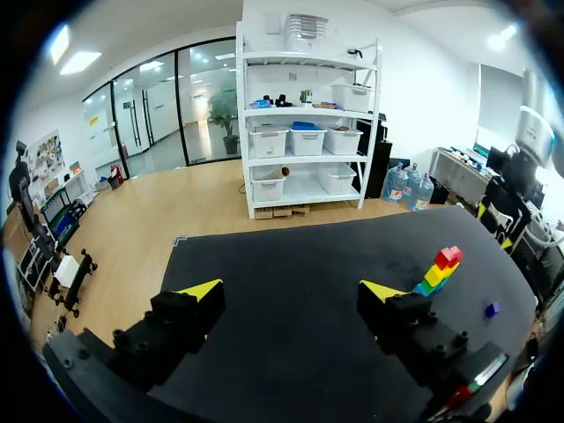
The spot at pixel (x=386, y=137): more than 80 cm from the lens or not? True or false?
true
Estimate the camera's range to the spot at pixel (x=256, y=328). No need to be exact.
27 cm
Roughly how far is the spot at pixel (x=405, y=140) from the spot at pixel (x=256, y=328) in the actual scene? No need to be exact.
251 cm
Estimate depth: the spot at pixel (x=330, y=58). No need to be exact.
105 cm
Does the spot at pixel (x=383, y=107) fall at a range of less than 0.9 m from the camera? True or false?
false
